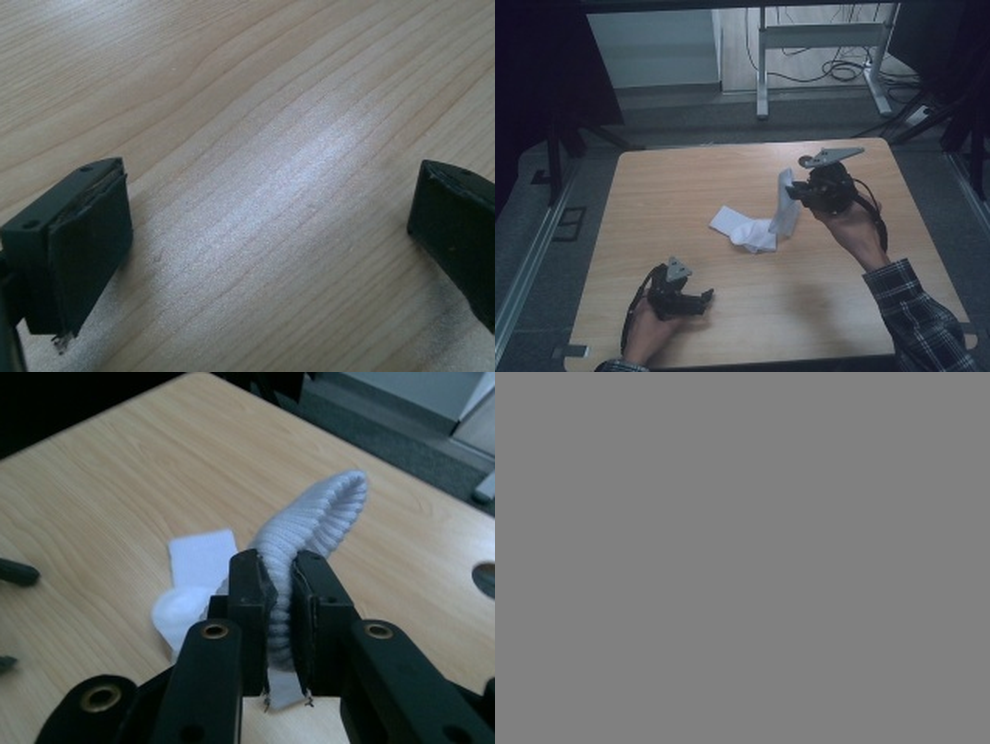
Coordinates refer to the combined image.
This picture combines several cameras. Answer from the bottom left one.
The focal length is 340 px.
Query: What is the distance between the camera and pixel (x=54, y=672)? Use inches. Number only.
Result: 11.3
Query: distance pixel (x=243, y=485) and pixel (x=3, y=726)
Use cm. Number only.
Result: 32.9
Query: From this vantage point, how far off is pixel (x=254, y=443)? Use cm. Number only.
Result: 46.6
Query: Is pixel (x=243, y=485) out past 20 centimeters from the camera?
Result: Yep
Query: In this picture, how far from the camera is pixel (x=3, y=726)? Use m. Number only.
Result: 0.262
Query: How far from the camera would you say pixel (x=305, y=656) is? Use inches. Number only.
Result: 3.1
